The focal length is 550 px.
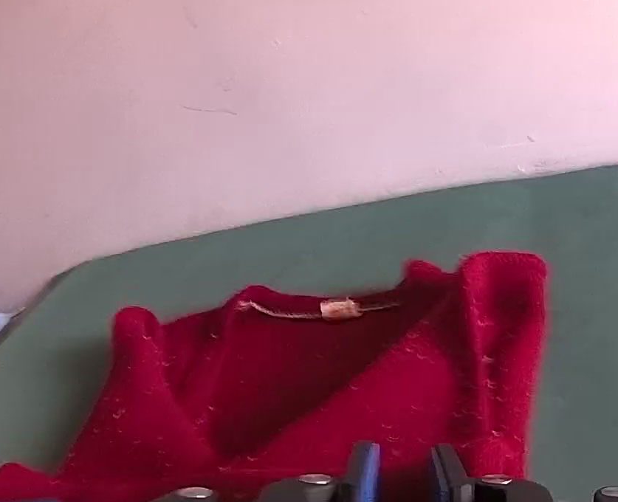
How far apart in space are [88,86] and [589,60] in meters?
0.482

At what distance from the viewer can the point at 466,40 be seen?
38.9 cm

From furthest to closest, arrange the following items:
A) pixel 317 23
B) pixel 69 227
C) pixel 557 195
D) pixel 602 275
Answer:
1. pixel 69 227
2. pixel 317 23
3. pixel 557 195
4. pixel 602 275

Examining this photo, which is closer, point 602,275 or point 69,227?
point 602,275

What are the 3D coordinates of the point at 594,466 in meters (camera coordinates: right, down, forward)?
(0.100, 0.075, 0.166)

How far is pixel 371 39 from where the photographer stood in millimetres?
420

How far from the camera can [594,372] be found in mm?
203

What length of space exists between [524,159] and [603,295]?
0.647 feet

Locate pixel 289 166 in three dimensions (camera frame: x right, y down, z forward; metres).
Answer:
(-0.019, -0.077, 0.503)

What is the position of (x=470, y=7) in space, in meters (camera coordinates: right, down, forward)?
(0.112, -0.186, 0.375)

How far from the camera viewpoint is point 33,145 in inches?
23.87

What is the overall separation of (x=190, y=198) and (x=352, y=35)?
0.233 metres

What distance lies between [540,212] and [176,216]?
372mm

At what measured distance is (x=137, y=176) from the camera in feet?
1.870

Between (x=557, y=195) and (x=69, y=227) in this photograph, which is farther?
(x=69, y=227)

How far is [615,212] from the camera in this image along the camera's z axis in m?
0.302

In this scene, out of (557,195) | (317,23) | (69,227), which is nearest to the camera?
(557,195)

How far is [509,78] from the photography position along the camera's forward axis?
388 millimetres

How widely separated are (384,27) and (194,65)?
0.183 m

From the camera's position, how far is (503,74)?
389 mm

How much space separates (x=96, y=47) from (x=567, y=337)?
1.698 ft

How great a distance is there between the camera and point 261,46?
0.460 metres
